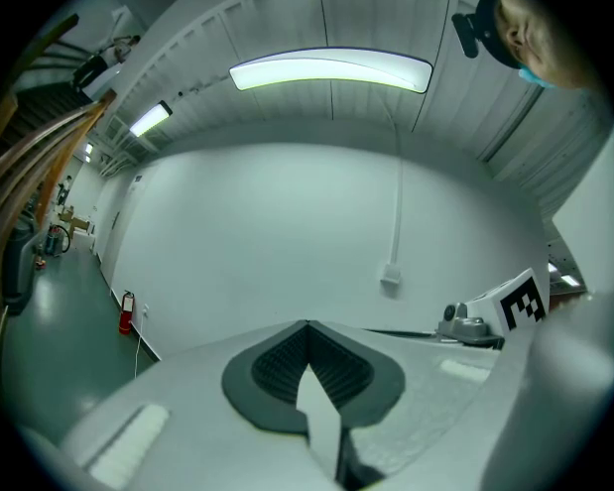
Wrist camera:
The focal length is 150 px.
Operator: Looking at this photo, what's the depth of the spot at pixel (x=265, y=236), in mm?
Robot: 879 mm
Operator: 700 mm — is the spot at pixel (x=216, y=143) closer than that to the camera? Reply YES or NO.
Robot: NO
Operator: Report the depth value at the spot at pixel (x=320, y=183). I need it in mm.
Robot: 920 mm
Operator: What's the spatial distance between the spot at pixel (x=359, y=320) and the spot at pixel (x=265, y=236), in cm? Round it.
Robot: 70 cm
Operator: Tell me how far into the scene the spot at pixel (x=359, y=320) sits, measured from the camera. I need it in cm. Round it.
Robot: 68 cm
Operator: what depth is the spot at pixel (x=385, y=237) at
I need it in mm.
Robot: 768 mm
